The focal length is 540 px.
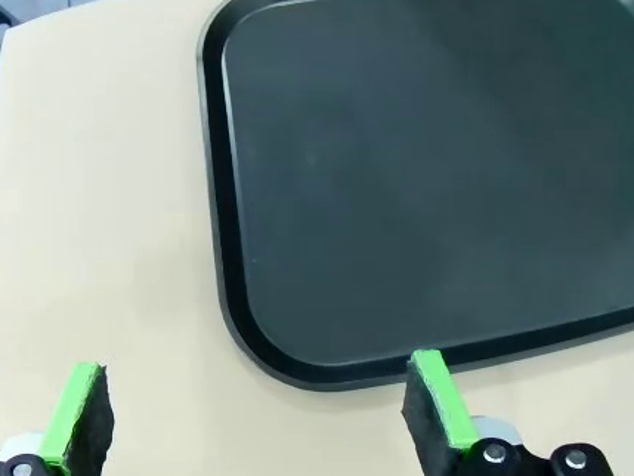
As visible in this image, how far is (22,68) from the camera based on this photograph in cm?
33.9

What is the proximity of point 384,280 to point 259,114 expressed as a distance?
125 millimetres

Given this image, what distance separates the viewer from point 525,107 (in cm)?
32.0

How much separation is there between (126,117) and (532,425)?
1.023ft

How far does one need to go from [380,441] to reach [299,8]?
27.7cm

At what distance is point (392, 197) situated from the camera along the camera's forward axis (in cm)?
30.7

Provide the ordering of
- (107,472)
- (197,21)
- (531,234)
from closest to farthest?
(107,472)
(531,234)
(197,21)

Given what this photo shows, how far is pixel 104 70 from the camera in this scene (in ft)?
1.102

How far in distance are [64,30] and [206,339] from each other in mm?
252

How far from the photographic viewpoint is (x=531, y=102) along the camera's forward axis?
0.321 meters

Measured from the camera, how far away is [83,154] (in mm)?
320

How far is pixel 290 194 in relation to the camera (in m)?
0.307

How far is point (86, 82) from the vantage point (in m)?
0.334

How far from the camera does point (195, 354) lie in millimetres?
288

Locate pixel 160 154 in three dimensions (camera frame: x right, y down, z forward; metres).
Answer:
(-0.096, -0.052, 0.319)

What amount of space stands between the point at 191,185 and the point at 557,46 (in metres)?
0.266

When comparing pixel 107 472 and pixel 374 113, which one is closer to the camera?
pixel 107 472

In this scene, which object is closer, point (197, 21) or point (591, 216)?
point (591, 216)

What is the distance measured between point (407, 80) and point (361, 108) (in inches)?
1.43

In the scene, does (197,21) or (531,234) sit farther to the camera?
(197,21)

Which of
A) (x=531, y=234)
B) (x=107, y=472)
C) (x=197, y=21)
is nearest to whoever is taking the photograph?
(x=107, y=472)

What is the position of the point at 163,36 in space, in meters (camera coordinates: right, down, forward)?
(-0.104, -0.140, 0.341)

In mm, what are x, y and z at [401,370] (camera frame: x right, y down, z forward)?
(45, 69, 273)
